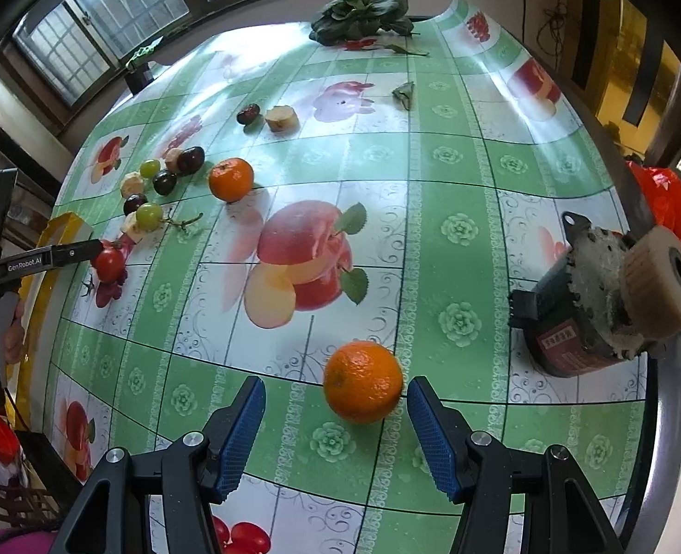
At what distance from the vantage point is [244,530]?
0.10 metres

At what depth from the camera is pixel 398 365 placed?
113mm

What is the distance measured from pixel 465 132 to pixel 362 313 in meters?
0.17

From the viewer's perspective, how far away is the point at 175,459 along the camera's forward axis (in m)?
0.06

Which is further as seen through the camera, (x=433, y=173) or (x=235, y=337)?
(x=433, y=173)

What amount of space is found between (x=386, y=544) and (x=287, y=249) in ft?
0.59

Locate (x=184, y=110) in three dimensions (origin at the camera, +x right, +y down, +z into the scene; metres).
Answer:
(-0.240, -0.273, 0.348)

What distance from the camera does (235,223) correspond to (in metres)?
0.20

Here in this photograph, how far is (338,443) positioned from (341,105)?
280mm

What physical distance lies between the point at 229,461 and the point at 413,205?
0.17 m

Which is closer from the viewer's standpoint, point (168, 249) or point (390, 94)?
point (168, 249)

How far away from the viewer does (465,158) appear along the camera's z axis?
0.18m

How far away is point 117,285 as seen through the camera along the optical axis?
0.691 ft

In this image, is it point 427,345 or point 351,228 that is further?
point 351,228

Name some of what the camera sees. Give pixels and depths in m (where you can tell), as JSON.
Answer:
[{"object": "tomato", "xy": [108, 261], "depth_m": 0.195}, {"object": "orange", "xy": [362, 381], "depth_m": 0.103}, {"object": "wheel", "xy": [656, 286]}]

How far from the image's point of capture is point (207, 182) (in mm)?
236

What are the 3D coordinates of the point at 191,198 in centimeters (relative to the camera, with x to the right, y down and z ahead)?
(-13.6, -7.7, 23.2)

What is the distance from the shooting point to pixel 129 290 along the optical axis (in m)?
0.20
